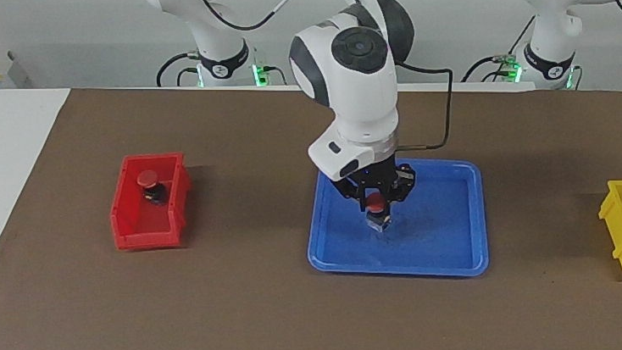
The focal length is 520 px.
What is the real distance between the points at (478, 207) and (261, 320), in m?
0.465
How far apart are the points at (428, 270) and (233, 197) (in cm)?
42.4
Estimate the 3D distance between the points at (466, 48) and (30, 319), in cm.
158.2
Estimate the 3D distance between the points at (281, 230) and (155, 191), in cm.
25.7
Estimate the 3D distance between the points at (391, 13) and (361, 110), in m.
0.157
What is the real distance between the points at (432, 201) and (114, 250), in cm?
61.6
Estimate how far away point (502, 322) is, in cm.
91.7
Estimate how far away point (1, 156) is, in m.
1.105
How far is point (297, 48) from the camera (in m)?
0.684
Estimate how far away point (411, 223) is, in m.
1.030
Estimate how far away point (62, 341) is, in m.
0.881
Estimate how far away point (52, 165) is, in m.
1.091
